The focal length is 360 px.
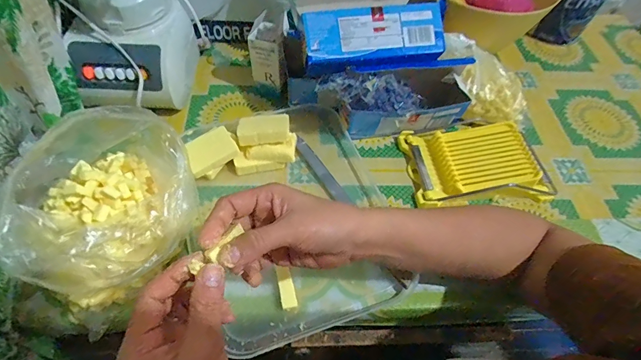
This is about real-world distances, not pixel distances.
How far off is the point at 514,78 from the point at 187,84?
489mm

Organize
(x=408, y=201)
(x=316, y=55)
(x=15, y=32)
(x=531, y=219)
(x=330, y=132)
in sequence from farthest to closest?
(x=330, y=132), (x=408, y=201), (x=316, y=55), (x=531, y=219), (x=15, y=32)

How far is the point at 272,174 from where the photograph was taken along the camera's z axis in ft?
1.633

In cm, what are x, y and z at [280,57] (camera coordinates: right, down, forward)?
(-5.7, -17.4, 51.5)

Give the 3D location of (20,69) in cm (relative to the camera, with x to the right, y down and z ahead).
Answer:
(-28.5, -10.5, 34.7)

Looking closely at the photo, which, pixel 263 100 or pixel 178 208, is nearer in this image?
pixel 178 208

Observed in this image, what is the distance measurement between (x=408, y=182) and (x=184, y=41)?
388 mm

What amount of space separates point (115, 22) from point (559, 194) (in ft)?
2.089

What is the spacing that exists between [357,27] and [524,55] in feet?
1.352

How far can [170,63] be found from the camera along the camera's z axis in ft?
1.668

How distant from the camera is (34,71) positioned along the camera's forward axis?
354 millimetres

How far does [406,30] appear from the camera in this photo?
45.6 cm

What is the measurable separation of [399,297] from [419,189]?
0.148 m

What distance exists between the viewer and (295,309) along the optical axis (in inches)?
15.14

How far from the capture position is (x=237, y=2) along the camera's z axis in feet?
1.972

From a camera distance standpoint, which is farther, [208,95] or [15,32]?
[208,95]

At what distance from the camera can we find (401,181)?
19.81 inches

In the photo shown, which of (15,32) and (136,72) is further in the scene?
(136,72)

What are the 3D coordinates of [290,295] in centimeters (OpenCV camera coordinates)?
(-3.2, 12.3, 38.9)

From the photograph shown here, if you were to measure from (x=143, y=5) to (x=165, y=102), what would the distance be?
0.406ft

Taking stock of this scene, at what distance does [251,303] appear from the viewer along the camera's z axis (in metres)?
0.386

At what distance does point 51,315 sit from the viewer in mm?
370

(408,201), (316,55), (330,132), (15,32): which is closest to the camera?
(15,32)
